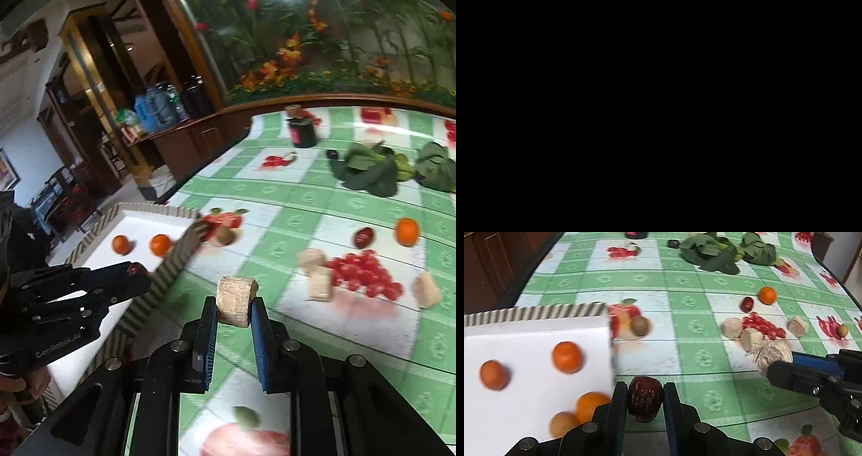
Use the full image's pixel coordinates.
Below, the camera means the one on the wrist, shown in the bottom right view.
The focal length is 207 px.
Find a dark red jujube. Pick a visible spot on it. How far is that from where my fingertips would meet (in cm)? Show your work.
Where the fingertips would meet: pixel (643, 393), depth ≈ 13.1 cm
Dark red jujube: pixel (645, 397), depth ≈ 11.2 cm
Ahead = object depth - fingertip depth = 11.2 - 13.1 = -1.9 cm
Right of the fingertips ≈ 0.1 cm
Down from the fingertips ≈ -0.3 cm
Total distance = sqrt(ahead^2 + right^2 + down^2) = sqrt((-1.9)^2 + 0.1^2 + (-0.3)^2) = 1.9 cm
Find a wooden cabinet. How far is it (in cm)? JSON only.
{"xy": [489, 248], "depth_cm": 93.2}
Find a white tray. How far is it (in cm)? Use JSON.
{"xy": [518, 335], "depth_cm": 22.5}
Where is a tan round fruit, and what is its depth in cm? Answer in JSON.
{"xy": [562, 424], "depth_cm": 14.7}
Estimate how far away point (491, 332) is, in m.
0.217
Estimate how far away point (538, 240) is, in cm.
107.1
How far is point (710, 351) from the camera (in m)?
0.231
